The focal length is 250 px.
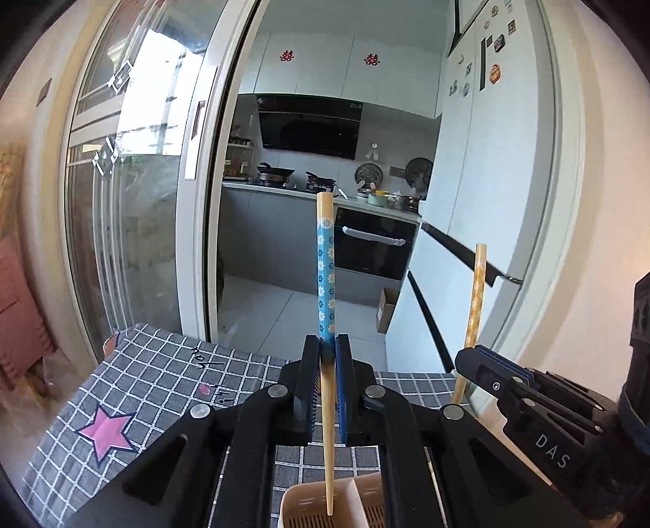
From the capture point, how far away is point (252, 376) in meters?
0.430

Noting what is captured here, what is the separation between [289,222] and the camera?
1.823 m

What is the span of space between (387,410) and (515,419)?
0.201ft

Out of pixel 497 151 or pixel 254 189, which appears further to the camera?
pixel 254 189

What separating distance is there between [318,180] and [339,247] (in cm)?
58.4

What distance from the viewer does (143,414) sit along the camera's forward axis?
27.4 centimetres

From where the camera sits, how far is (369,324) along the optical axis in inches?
68.68

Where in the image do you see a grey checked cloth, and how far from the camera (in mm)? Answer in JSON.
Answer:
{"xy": [163, 366], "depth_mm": 383}

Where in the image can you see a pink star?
(107, 433)

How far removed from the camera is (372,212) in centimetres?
173.0

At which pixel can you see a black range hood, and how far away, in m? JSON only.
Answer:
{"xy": [311, 125], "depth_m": 1.884}

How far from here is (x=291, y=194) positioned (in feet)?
5.748

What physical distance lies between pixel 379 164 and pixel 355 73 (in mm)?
858

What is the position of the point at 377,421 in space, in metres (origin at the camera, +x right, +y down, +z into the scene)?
(0.016, 0.047, 0.072)

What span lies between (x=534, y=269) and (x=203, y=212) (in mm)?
678

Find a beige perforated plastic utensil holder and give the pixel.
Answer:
(368, 494)

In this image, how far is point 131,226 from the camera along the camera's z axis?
1.587 feet

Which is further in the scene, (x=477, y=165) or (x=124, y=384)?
(x=477, y=165)

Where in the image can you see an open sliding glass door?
(134, 182)

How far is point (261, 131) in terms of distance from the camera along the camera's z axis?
196.4 centimetres

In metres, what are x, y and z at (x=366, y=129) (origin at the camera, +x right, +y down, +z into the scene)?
(0.342, -1.314, 1.930)

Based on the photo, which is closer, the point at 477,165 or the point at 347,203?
the point at 477,165
